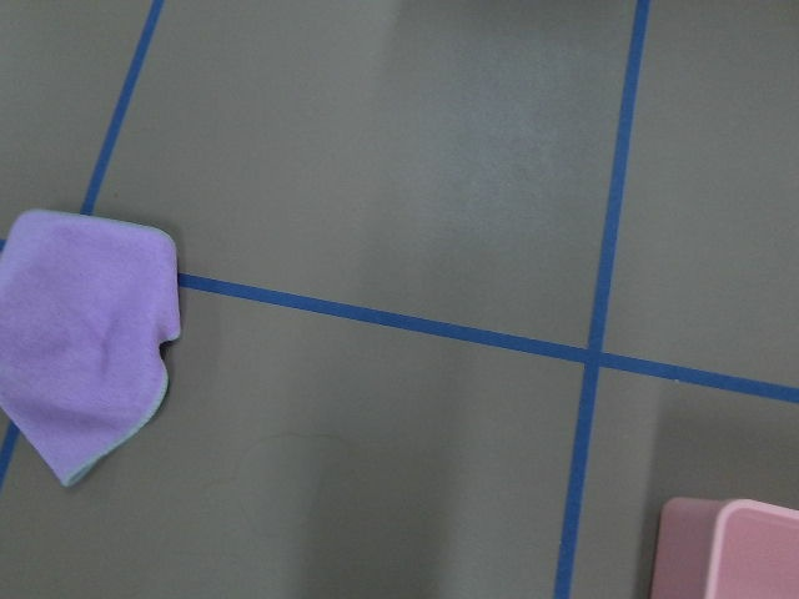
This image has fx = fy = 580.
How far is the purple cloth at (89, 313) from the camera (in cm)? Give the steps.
Real span ≈ 17.6 cm
Endpoints: (89, 217), (89, 468)
Span in the image = 468 − 217 = 251 px
Depth = focal length × real span ÷ span in the image = 580 × 17.6 ÷ 251 = 40.7 cm
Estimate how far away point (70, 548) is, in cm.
40.2
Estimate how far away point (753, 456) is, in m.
0.379
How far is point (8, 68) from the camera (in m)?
0.492
